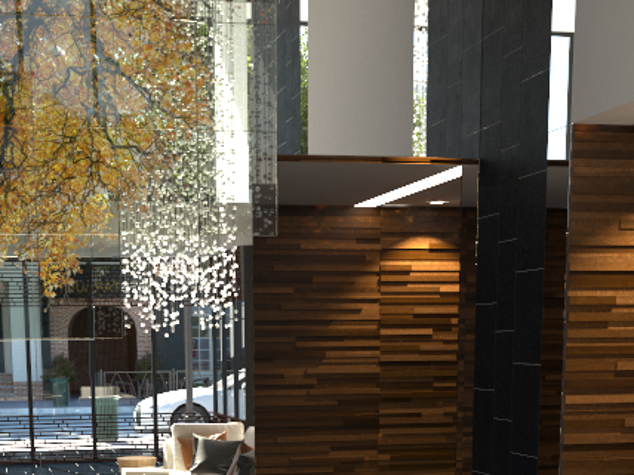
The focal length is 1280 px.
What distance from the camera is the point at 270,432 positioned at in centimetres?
1141

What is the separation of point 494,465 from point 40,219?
332 cm

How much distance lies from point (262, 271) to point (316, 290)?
0.51m

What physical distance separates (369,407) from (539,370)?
4.01m

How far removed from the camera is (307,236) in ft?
38.1

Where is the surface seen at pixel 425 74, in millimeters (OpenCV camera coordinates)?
(693, -995, 8879)

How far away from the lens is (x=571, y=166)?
7607 millimetres

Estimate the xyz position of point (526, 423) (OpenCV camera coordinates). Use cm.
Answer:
(130, 113, 795)

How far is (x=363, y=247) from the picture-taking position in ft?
38.5

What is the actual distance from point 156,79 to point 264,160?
73 centimetres

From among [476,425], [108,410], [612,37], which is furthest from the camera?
[476,425]

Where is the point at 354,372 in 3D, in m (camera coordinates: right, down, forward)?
(0.35, 1.18, 11.63)

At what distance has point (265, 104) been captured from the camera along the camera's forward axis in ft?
25.1

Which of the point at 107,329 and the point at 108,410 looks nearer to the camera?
the point at 107,329

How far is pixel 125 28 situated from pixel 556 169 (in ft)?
8.33

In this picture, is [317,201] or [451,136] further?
[317,201]

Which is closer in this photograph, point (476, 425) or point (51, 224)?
point (51, 224)

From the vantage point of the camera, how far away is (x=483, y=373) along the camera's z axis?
866 centimetres

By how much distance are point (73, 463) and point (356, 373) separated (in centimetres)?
404

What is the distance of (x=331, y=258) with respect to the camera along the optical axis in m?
11.7

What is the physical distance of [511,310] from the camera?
8.27 m

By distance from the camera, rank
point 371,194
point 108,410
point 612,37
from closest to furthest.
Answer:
point 612,37 → point 108,410 → point 371,194

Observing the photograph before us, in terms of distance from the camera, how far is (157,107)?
7.49m
